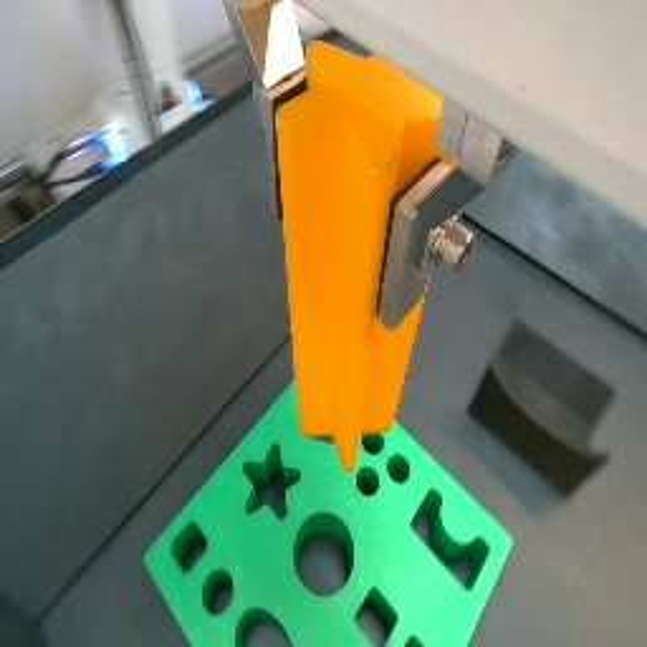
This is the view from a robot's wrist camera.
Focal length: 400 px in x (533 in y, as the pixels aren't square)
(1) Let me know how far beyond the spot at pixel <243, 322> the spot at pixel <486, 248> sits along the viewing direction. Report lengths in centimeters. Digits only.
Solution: 12.0
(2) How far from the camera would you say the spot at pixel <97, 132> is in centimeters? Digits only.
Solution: 61.4
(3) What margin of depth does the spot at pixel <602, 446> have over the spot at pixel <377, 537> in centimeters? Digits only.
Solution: 9.3
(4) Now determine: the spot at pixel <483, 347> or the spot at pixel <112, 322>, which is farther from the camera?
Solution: spot at pixel <483, 347>
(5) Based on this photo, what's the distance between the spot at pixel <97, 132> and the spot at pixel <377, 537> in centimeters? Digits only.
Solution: 60.3
